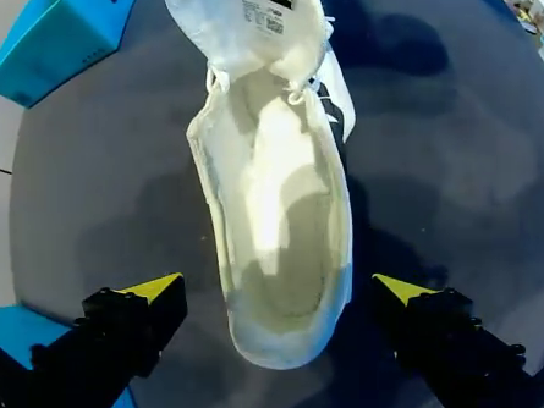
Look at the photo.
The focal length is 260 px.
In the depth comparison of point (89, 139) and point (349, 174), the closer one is point (349, 174).
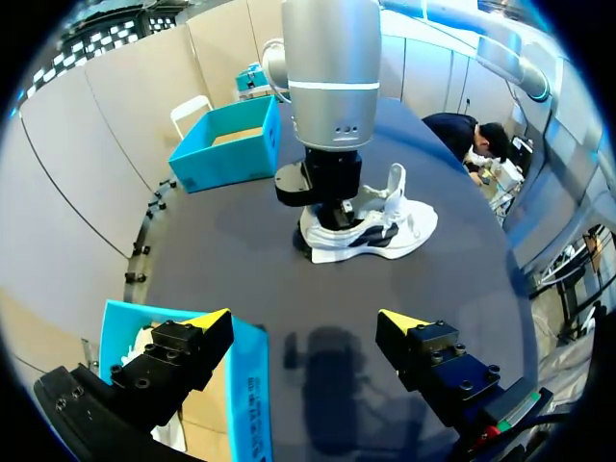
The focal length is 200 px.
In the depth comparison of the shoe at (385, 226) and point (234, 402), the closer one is point (234, 402).
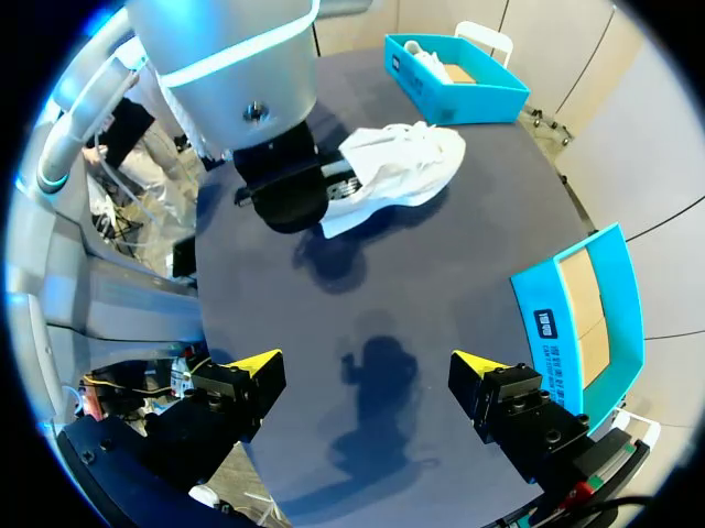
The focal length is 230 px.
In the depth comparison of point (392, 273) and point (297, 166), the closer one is point (297, 166).
